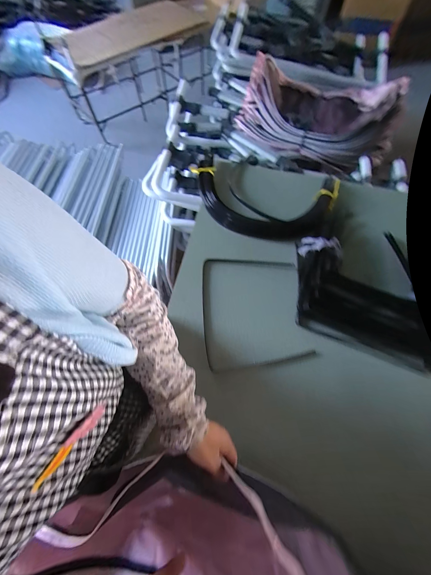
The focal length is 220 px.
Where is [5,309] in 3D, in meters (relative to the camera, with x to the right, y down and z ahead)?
(-0.127, 0.013, 0.136)

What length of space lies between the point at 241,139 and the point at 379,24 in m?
1.366

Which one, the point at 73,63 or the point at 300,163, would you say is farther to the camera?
the point at 73,63

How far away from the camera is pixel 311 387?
54.2 centimetres

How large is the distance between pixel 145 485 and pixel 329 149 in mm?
1251

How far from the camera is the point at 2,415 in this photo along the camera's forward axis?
13.4 centimetres

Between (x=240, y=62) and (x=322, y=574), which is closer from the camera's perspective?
(x=322, y=574)

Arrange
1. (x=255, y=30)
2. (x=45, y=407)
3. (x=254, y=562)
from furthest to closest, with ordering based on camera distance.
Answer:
(x=255, y=30) > (x=254, y=562) > (x=45, y=407)

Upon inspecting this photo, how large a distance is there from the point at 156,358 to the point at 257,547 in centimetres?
42.2

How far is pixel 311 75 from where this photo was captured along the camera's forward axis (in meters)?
1.099

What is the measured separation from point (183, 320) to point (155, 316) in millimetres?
273

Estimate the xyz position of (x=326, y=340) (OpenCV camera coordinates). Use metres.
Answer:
(0.283, 0.135, 0.572)

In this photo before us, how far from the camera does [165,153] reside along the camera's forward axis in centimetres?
96.0

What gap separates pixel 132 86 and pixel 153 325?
2714 millimetres

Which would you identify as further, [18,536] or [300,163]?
[300,163]

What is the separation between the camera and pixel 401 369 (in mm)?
542

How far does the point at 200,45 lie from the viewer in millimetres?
1728

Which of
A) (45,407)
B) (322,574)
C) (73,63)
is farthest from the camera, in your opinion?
(73,63)

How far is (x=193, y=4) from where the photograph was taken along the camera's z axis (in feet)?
5.236

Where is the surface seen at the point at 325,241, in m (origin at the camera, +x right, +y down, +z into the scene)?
(0.287, -0.119, 0.587)

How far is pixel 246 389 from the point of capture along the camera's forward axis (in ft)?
1.765

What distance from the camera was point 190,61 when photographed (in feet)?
6.547

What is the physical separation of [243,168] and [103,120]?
1842 mm
